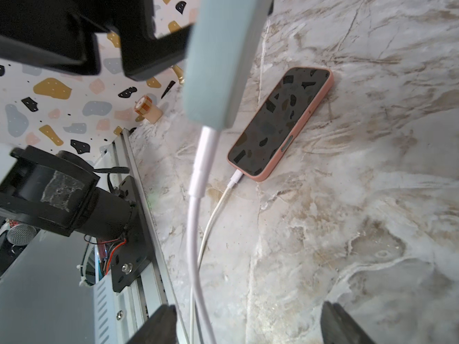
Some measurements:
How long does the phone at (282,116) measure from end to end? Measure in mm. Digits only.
147
